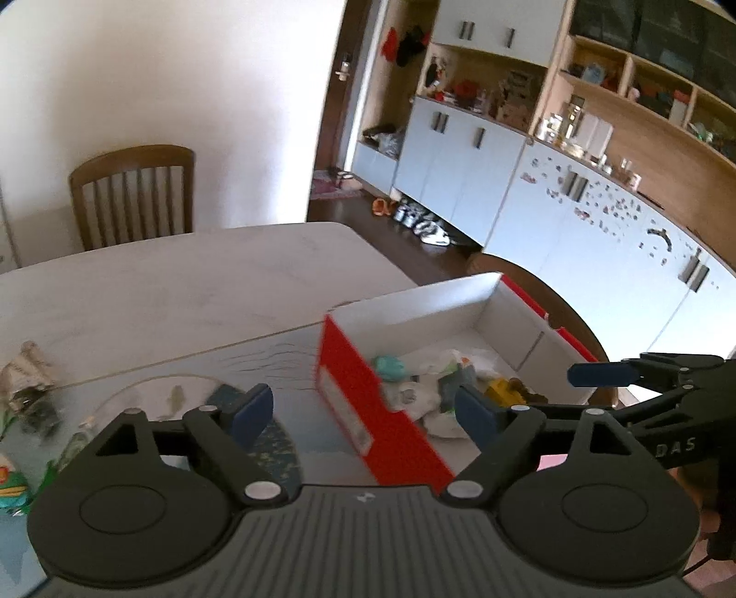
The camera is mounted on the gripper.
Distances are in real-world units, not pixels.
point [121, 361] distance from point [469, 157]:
2.237 meters
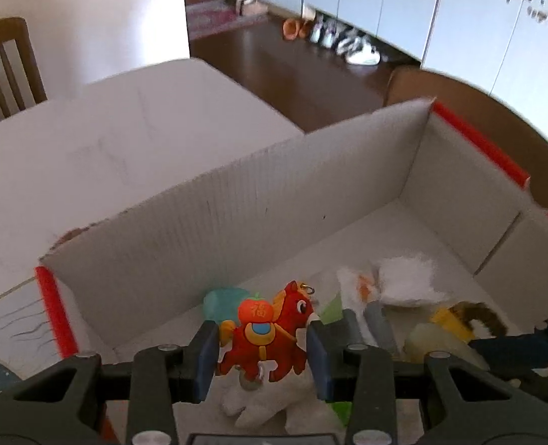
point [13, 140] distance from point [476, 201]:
0.504 meters
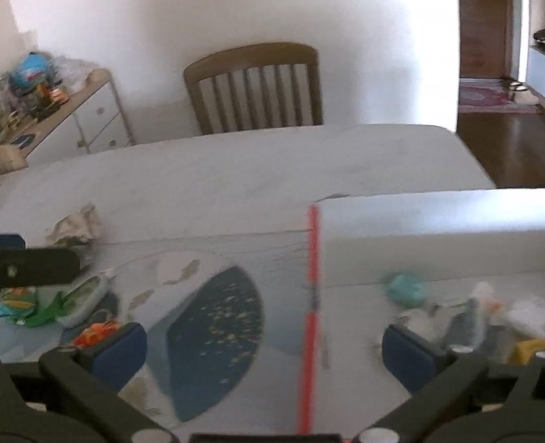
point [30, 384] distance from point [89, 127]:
1.292 meters
